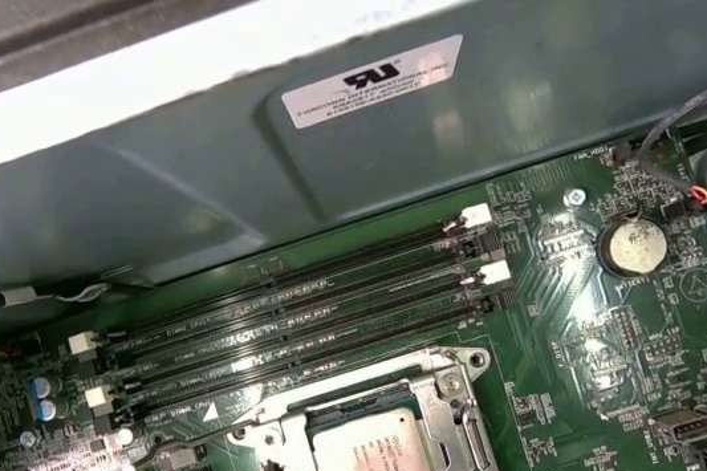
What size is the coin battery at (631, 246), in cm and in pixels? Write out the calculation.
Actual size ≈ 2.2 cm
Edges: (627, 214), (636, 276)
Apparent size = √((636 - 627)² + (276 - 214)²) = 63 px
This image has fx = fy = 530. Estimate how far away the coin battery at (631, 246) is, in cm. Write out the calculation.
Distance = focal length × actual size / apparent size = 530 × 2.2 / 63 = 18.5 cm
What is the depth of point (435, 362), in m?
0.19
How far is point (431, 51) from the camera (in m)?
0.08
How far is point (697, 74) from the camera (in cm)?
14.6
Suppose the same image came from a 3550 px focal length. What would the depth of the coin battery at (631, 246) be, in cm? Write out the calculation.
Distance = focal length × actual size / apparent size = 3550 × 2.2 / 63 = 124.0 cm
